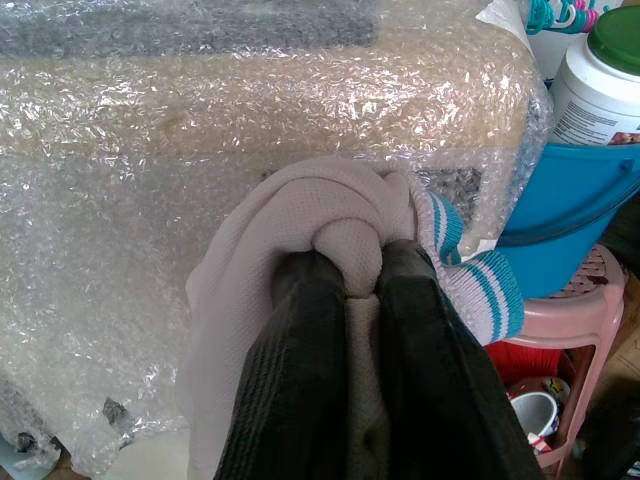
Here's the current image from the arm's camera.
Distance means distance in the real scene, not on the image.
distance from point (110,24) to point (154,429) is roughly 33.7 centimeters
In the real scene, point (128,199) and point (227,91) are separated by 9.9 centimeters, point to point.
Point (110,24) is at a depth of 25.0 centimeters.
From where the picture was taken, point (154,429) is about 38.2 centimeters away.
The z-distance from the camera to point (384,175) is 11.6 centimeters.
